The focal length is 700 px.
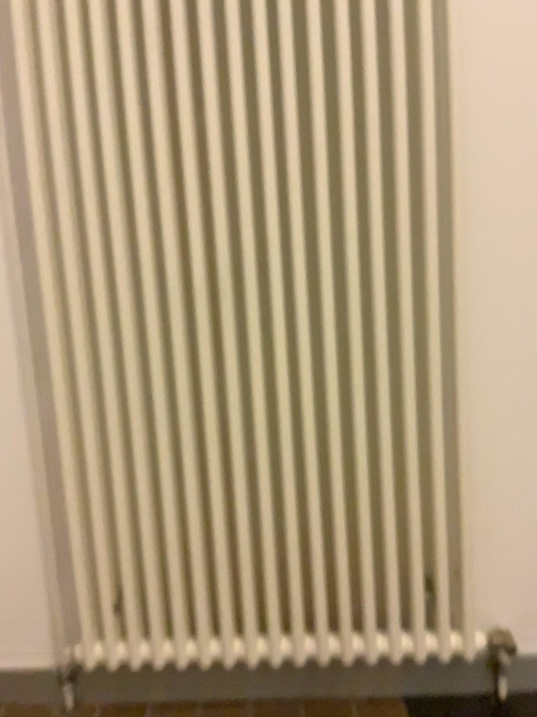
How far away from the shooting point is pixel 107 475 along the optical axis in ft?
4.41

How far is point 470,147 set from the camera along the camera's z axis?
1.27m

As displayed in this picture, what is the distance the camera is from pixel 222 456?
133 centimetres

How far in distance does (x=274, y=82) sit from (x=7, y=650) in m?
1.28

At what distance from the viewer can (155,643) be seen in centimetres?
144

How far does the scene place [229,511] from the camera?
1.38 metres

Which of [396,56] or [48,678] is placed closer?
[396,56]

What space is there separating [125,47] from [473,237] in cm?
71

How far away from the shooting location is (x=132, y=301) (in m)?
1.34

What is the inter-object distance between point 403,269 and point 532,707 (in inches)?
34.6

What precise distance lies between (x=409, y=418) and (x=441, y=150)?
0.48 meters

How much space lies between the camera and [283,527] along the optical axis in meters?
1.40

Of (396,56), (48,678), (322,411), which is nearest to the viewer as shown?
(396,56)

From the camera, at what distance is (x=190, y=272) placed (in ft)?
4.24

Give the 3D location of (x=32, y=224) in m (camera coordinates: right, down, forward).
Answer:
(-0.45, -0.26, 1.35)

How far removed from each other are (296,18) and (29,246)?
0.65m

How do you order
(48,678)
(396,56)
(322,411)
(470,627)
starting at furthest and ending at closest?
(48,678)
(470,627)
(322,411)
(396,56)

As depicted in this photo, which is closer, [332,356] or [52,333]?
[332,356]

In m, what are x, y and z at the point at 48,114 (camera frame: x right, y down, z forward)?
(-0.39, -0.43, 1.26)

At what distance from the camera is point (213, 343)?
4.37 feet

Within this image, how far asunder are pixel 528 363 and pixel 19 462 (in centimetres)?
103

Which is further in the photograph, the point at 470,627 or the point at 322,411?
the point at 470,627

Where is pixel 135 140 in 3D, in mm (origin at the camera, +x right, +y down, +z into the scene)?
(-234, -385, 1239)
